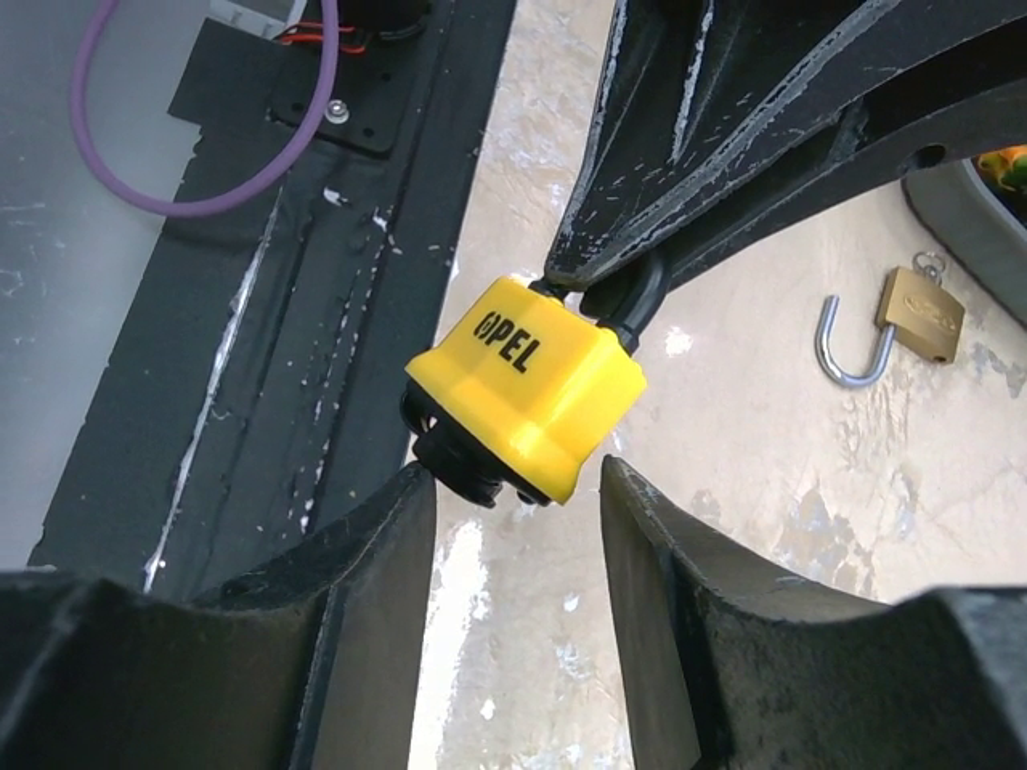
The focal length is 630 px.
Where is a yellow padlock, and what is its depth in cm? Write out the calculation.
Position in the image: (525, 385)
Endpoints: (403, 404), (643, 378)
Size in pixels = √((643 - 403)² + (404 - 378)²) = 241 px
Real size ≈ 5.4 cm
Distance from the camera = focal length × real size / size in pixels = 630 × 5.4 / 241 = 14.1 cm
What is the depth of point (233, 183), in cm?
33.6
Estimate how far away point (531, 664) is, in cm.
33.8
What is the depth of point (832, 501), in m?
0.418
